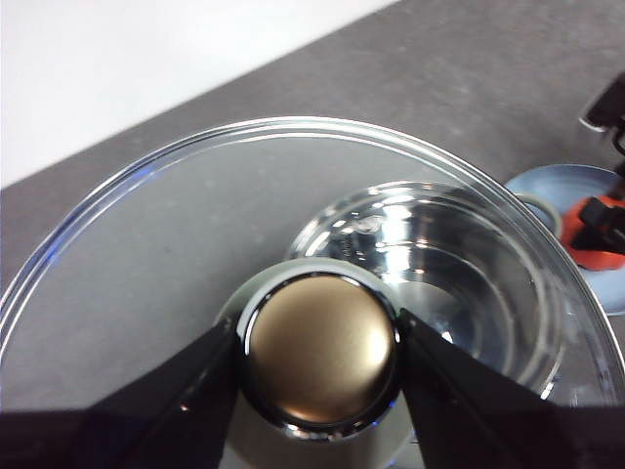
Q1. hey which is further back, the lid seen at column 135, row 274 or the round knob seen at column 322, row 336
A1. lid

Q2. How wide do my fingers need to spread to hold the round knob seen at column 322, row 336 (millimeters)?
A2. 35

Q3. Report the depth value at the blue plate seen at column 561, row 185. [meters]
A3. 0.558

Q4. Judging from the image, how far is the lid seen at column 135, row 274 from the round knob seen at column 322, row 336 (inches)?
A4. 21.7

